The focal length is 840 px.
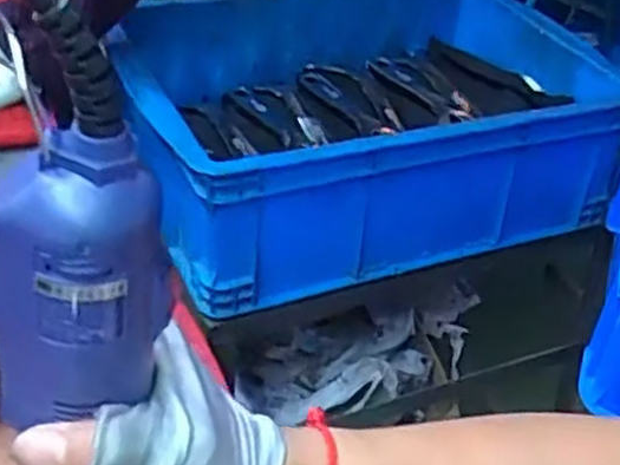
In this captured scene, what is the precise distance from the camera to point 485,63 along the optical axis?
3.308 feet

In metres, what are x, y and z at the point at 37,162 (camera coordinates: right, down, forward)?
(-0.068, -0.018, 0.217)

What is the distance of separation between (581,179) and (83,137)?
742 millimetres

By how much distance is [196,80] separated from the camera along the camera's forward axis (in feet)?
3.21

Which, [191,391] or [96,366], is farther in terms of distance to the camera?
[191,391]

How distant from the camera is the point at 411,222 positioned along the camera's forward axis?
0.81 m

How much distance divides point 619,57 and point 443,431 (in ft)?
6.48

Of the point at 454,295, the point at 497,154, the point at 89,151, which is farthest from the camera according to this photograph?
the point at 454,295

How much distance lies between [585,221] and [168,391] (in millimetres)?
726

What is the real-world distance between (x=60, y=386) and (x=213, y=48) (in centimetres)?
76.4

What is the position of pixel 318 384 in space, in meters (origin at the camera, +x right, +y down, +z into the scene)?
(0.010, 0.176, 0.981)

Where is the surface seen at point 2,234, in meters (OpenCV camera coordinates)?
(-0.079, 0.000, 0.225)

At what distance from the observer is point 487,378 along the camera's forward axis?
3.314ft

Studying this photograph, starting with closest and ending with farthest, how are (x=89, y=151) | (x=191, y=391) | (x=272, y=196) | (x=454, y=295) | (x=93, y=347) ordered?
(x=89, y=151) → (x=93, y=347) → (x=191, y=391) → (x=272, y=196) → (x=454, y=295)

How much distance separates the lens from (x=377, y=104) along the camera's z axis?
0.96 meters

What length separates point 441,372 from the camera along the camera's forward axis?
101.2 centimetres

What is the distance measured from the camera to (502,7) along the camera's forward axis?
992 mm

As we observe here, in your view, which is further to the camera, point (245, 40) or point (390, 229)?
point (245, 40)

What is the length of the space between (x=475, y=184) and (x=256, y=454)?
54.7 cm

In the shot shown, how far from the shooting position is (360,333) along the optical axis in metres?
1.05

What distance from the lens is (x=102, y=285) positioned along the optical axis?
0.23m

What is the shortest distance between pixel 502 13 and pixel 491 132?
0.29m

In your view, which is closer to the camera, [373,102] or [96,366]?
[96,366]
